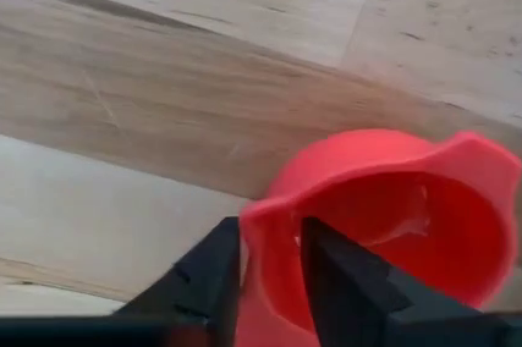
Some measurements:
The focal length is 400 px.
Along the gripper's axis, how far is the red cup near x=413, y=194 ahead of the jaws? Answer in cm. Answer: 1.2
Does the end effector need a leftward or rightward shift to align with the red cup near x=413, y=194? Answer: right
